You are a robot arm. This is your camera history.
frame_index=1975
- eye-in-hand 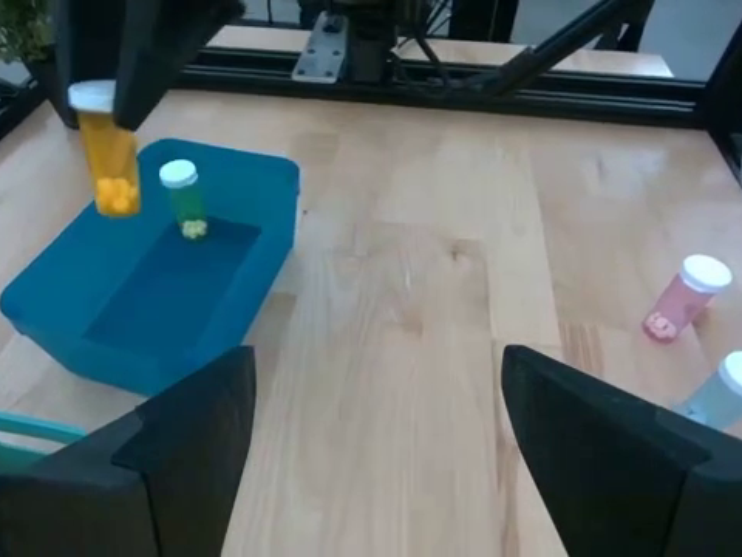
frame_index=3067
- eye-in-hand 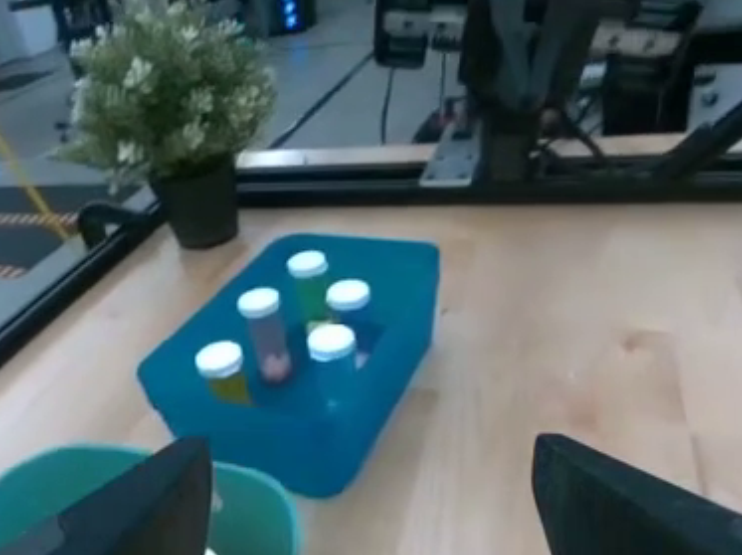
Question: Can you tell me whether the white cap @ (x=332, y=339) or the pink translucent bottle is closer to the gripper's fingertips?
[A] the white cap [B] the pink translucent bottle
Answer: [A]

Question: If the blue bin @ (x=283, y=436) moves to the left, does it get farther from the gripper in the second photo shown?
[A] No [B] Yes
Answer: [B]

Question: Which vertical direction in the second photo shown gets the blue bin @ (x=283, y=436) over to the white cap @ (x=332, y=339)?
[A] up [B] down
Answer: [A]

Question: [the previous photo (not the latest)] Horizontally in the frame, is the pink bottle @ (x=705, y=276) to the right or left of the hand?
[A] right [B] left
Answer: [A]

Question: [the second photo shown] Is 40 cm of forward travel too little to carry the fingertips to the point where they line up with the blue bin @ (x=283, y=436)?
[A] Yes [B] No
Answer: [B]

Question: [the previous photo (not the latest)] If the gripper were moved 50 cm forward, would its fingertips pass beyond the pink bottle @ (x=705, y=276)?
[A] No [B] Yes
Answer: [B]

